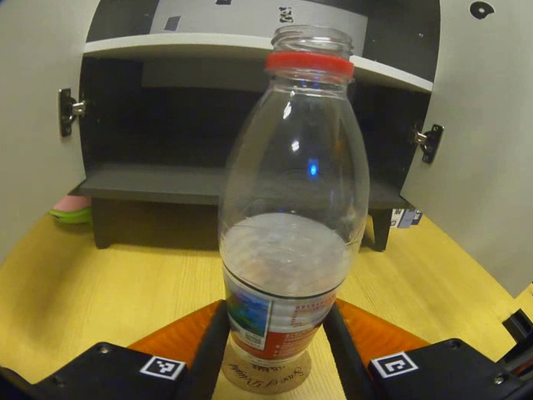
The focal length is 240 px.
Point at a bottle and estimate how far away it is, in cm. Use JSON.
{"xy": [297, 177], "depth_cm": 7.5}
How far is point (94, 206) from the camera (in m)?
0.263
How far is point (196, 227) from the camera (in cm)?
37.5
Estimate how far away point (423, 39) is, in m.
0.275
